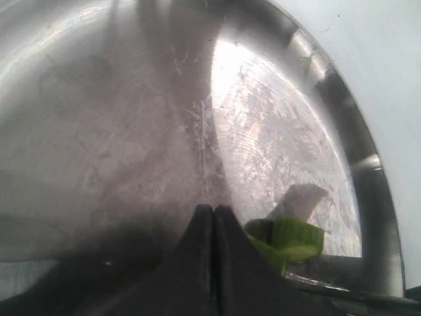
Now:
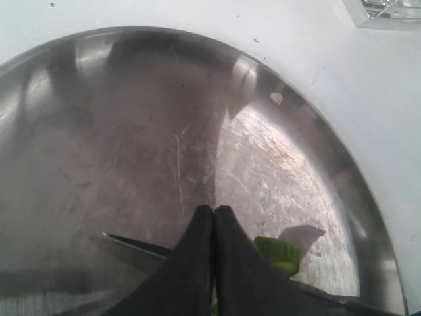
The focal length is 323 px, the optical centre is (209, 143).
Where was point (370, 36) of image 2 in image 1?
out of view
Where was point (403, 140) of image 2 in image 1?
[401, 94]
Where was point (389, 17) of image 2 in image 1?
out of view
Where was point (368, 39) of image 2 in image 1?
out of view
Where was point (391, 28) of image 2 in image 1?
out of view
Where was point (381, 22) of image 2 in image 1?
out of view
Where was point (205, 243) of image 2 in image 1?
on the gripper
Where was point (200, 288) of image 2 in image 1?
on the gripper
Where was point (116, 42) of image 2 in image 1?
out of view
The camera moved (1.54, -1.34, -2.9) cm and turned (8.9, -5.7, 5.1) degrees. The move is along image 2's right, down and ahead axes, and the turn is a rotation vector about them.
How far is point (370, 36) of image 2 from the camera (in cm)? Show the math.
Same point in image 1: out of view, so can't triangulate
Estimated depth: about 36.8 cm
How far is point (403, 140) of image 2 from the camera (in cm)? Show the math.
Same point in image 1: (401, 94)
Lens distortion: small
With the camera's turn undone = (401, 94) rotated by (-8.9, 5.7, -5.1) degrees = (440, 124)
Parallax in x = 440 - 403 = 37 px
Pixels from centre = 440 - 209 = 231 px
Depth = (focal length * move right - pixels from centre * move ahead) / parallax = (323 * 1.54 - 231 * (-2.9)) / 37 = (497.42 - (-669.9)) / 37 = 1167.32 / 37 = 31.5 cm
